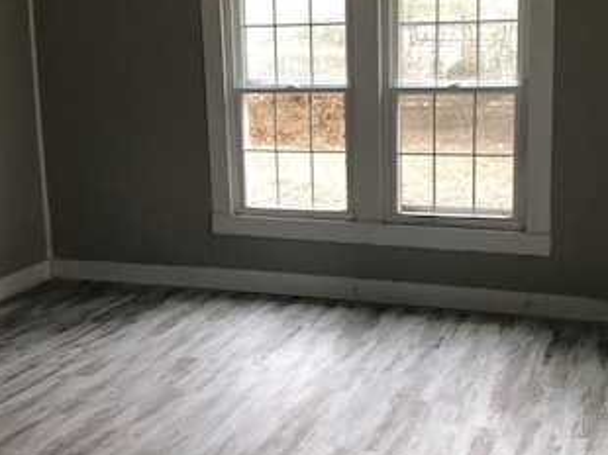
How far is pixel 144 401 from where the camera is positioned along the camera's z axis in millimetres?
4584

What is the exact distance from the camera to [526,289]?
5.73m

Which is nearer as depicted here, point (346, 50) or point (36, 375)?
point (36, 375)

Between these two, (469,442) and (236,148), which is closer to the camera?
(469,442)

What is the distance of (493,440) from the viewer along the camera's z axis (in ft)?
13.4

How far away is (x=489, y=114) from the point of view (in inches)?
223

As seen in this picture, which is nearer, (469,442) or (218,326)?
(469,442)

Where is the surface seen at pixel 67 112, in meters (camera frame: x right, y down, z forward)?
(-1.54, -0.75, 6.54)

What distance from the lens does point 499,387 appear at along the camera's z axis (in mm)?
4649

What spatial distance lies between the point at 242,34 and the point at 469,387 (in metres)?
2.67

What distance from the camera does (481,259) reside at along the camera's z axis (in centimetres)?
579

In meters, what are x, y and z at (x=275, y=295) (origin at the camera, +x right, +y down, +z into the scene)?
(-0.18, 0.42, 6.28)

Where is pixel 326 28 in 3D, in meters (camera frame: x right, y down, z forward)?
(0.13, -1.17, 5.90)

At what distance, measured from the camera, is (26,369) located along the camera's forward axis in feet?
16.6

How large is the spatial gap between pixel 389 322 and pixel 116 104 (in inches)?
88.8

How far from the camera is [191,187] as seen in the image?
638cm

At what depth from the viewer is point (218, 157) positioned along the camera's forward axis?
6.26 m

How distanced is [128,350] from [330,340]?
1.07 m

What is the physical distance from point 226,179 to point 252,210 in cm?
25

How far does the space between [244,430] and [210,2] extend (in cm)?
287

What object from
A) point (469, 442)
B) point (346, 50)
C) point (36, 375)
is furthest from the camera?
point (346, 50)

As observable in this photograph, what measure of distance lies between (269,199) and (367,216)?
0.67 metres

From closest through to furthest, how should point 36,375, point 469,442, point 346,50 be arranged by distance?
1. point 469,442
2. point 36,375
3. point 346,50
